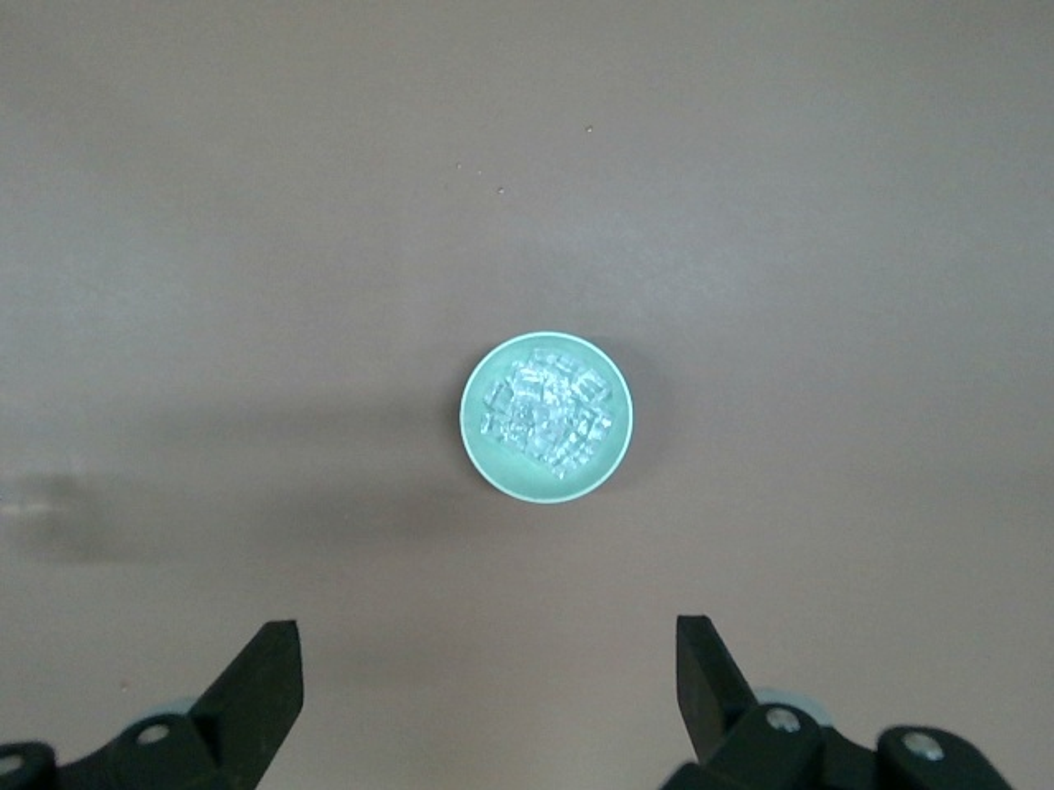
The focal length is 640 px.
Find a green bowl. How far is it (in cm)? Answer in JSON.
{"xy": [517, 476], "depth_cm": 52.5}
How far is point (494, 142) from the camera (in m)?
0.523
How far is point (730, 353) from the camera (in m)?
0.542
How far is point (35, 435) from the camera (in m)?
0.554
